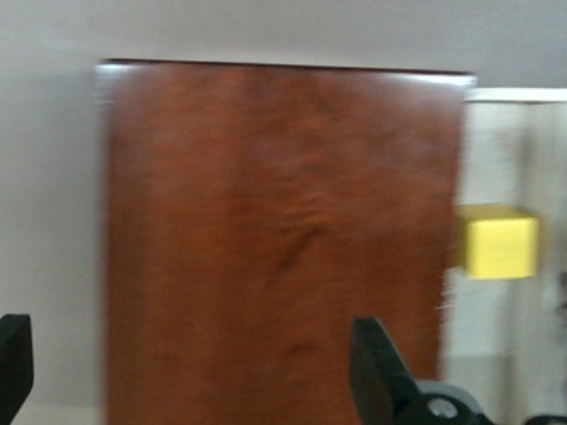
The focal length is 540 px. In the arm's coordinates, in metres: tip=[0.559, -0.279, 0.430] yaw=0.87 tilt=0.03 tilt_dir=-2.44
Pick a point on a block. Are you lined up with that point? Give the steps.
Block: at (502, 246)
Where the gripper would land: (220, 200)
Gap right in the picture ≈ 0.218 m
Gap up in the picture ≈ -0.045 m
Picture right, in the arm's axes = (cos(yaw), sin(yaw)) = (cos(0.87), sin(0.87)) = (0.645, 0.764)
Picture up, in the arm's axes = (-sin(yaw), cos(yaw)) = (-0.764, 0.645)
Move = gap right × picture right + gap up × picture up = 0.218 × (0.645, 0.764) + (-0.045) × (-0.764, 0.645) = (0.175, 0.138) m
New position = tip + move = (0.559, -0.279) + (0.175, 0.138) = (0.734, -0.141) m
Distance to move = √(0.175² + 0.138²) = 0.223 m
Lined up (within 0.02 m)? 0.223 ≥ 0.02, so no
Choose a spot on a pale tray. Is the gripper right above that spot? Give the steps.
Pale tray: at (528, 147)
Where the gripper would land: (220, 200)
Gap right in the picture ≈ 0.261 m
Gap up in the picture ≈ 0.027 m
Picture right, in the arm's axes = (cos(yaw), sin(yaw)) = (cos(0.87), sin(0.87)) = (0.645, 0.764)
Picture up, in the arm's axes = (-sin(yaw), cos(yaw)) = (-0.764, 0.645)
Move = gap right × picture right + gap up × picture up = 0.261 × (0.645, 0.764) + 0.027 × (-0.764, 0.645) = (0.148, 0.217) m
New position = tip + move = (0.559, -0.279) + (0.148, 0.217) = (0.707, -0.062) m
Distance to move = √(0.148² + 0.217²) = 0.263 m
Lined up (within 0.02 m)? 0.263 ≥ 0.02, so no
